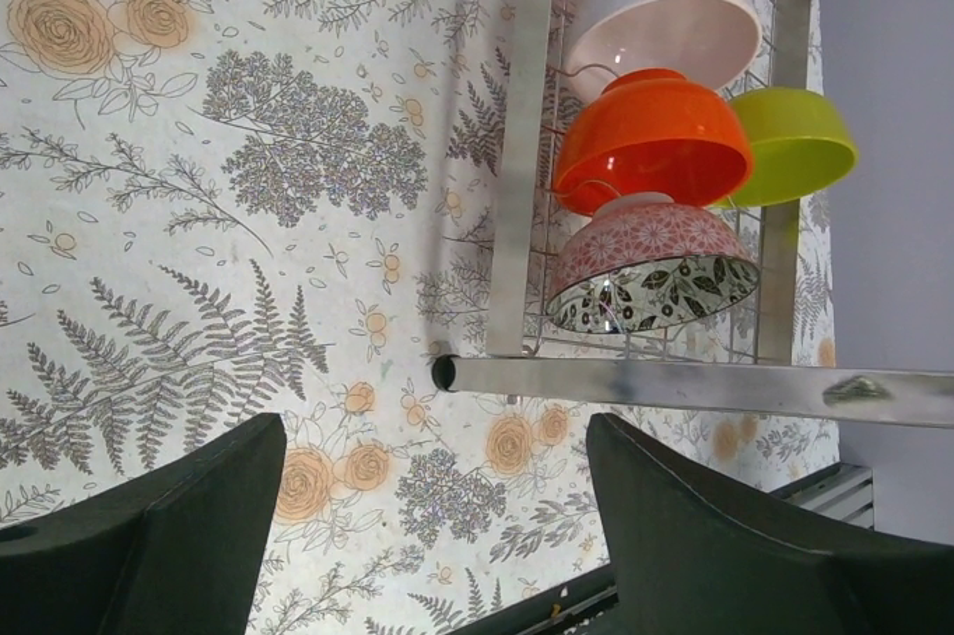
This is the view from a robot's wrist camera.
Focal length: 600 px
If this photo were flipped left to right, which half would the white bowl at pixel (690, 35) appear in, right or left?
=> left
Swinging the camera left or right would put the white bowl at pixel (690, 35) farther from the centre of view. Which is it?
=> left
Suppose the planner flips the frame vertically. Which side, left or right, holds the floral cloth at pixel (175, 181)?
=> left
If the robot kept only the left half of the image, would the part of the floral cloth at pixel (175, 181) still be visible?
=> yes
